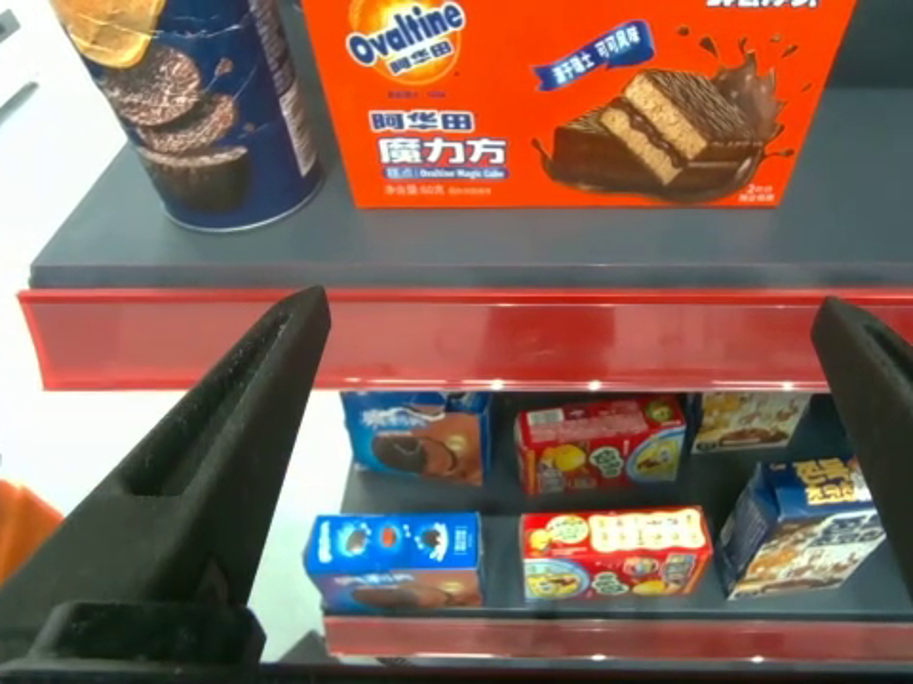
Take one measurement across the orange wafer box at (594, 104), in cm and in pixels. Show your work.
Real size ≈ 17.4 cm
Edges: (328, 104), (816, 104)
Size in the image = 816 − 328 = 488 px
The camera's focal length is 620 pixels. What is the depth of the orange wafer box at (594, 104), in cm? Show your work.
Distance from the camera = focal length × real size / size in the image = 620 × 17.4 / 488 = 22.1 cm
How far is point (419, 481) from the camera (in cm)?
62.3
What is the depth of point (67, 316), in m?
0.238
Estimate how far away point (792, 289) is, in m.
0.231
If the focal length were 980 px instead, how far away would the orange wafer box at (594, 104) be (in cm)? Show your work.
Distance from the camera = focal length × real size / size in the image = 980 × 17.4 / 488 = 34.9 cm
